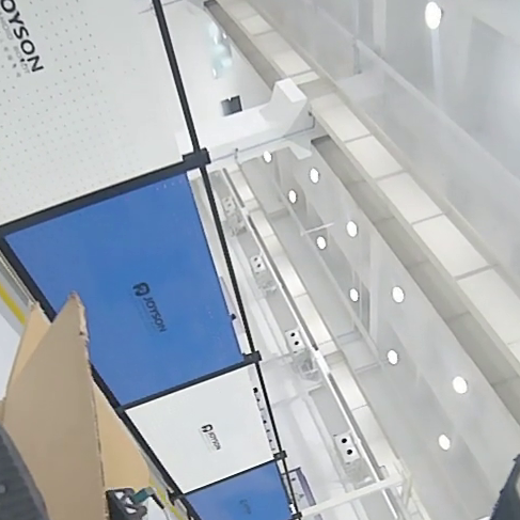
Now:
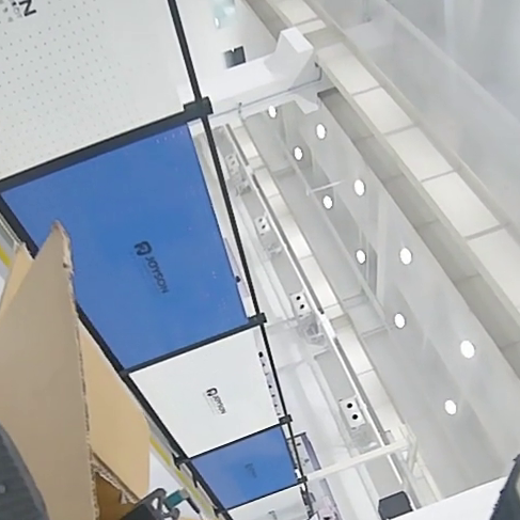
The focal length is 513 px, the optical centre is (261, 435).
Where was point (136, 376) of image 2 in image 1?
[132, 412]
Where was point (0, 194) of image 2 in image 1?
[4, 238]
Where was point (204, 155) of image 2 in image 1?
[201, 198]
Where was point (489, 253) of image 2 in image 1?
[479, 292]
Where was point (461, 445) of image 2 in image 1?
[456, 481]
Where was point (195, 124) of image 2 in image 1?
[193, 171]
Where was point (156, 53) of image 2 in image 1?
[157, 107]
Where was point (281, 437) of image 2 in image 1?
[275, 472]
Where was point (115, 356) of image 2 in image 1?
[112, 393]
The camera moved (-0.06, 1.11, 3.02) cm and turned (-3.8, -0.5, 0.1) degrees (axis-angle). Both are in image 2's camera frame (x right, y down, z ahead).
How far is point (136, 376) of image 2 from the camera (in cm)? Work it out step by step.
In image 1: (132, 412)
Lens distortion: small
Corrected for the turn = (132, 412) rotated by (3.8, 0.5, -0.1) degrees = (136, 378)
Disparity in y = 378 − 376 = 2 px, too small to triangulate
Depth ≈ 360.1 cm
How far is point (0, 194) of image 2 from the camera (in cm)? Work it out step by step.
In image 1: (4, 238)
Lens distortion: too large to triangulate
Depth ≈ 232.4 cm
